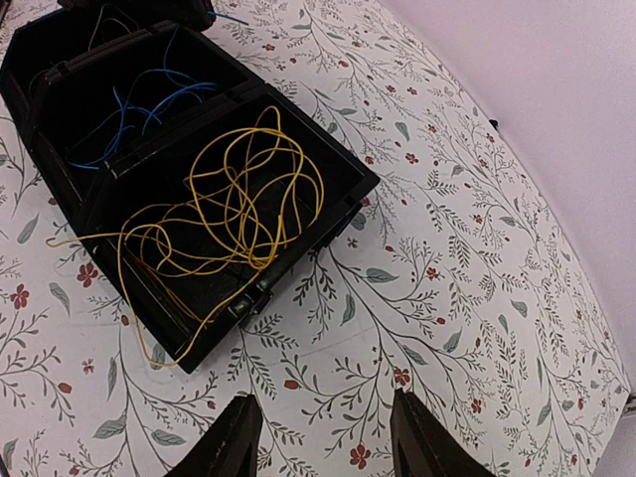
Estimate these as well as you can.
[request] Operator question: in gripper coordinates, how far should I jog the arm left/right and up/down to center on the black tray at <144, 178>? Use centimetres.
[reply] Shift 11.5 cm left and 3.6 cm up.
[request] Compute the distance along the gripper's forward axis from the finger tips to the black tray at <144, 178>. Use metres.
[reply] About 0.135 m along the axis.
